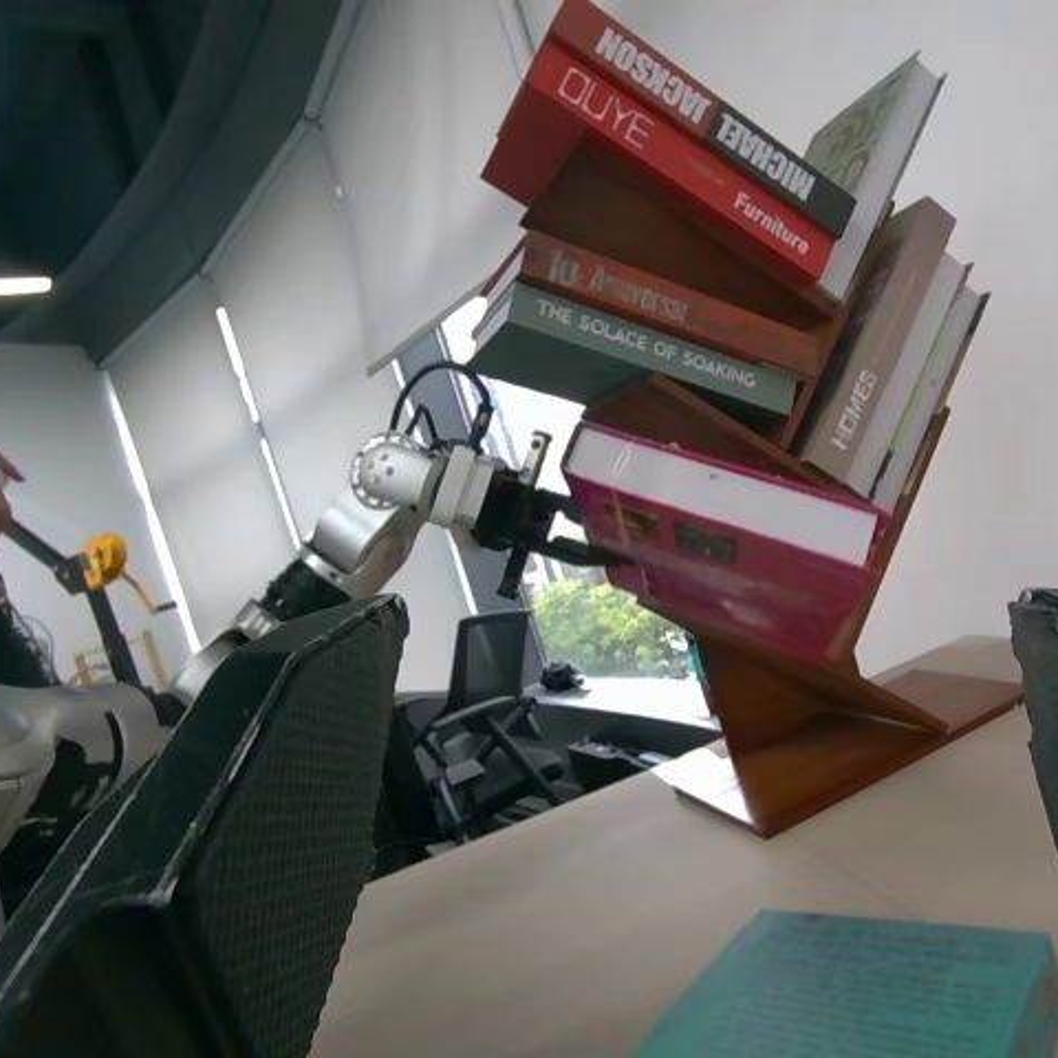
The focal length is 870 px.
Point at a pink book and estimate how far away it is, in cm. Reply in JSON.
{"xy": [743, 552], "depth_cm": 51.0}
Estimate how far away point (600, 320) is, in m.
0.509
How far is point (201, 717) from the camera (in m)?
0.069
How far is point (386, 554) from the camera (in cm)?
60.4
